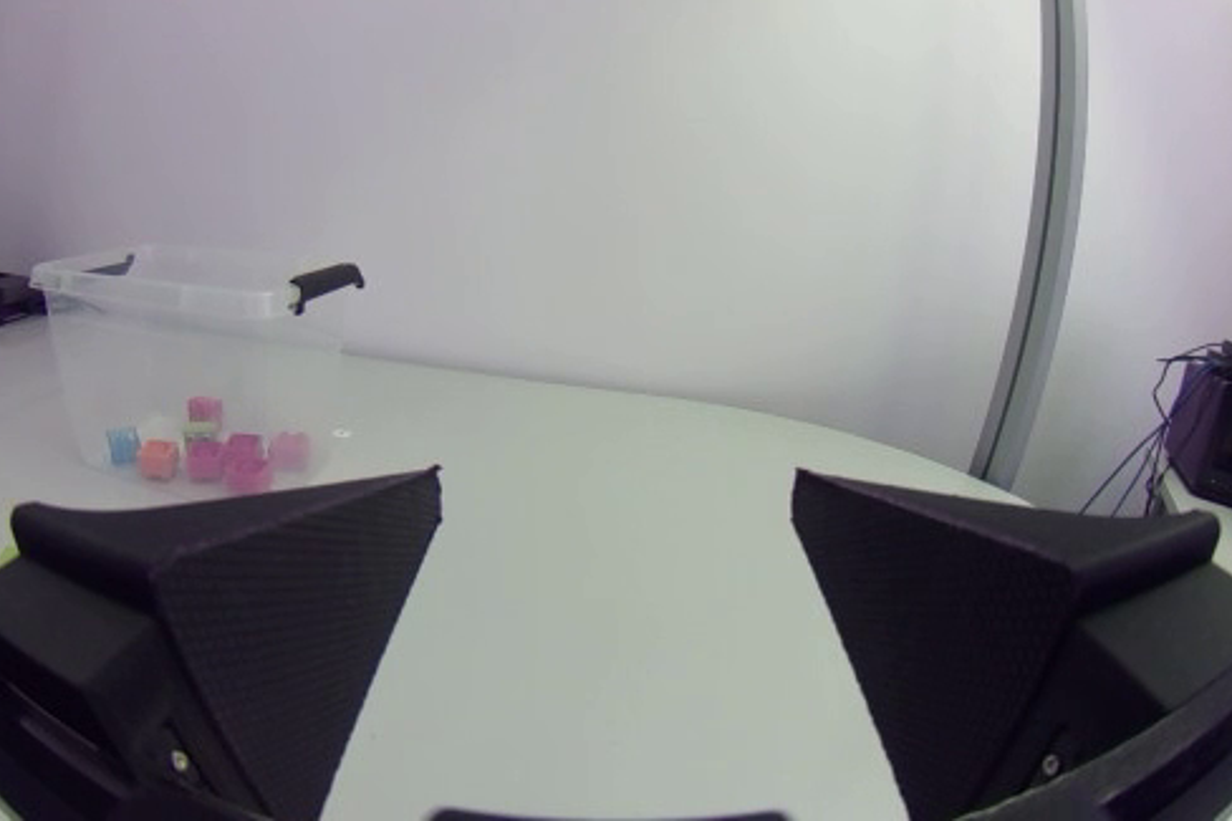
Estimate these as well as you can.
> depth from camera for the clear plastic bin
The distance between the camera and the clear plastic bin comes out to 32.1 cm.
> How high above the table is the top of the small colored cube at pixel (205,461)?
Measured up from the table, the highest point of the small colored cube at pixel (205,461) is at 5.2 cm.
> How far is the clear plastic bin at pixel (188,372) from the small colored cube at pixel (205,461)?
The distance from the clear plastic bin at pixel (188,372) to the small colored cube at pixel (205,461) is 7.1 cm.
